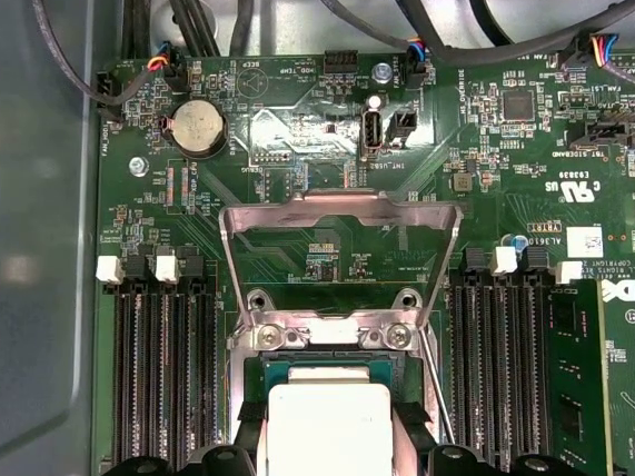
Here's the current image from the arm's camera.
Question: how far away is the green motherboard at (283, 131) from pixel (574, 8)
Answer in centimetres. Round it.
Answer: approximately 14 cm

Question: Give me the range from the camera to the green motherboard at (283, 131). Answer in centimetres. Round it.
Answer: approximately 17 cm

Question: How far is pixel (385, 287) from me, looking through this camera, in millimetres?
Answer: approximately 164 mm

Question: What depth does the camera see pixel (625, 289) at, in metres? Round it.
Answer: approximately 0.16 m

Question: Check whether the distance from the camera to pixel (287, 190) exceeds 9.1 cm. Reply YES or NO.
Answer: YES

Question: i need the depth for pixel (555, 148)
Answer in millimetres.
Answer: approximately 170 mm

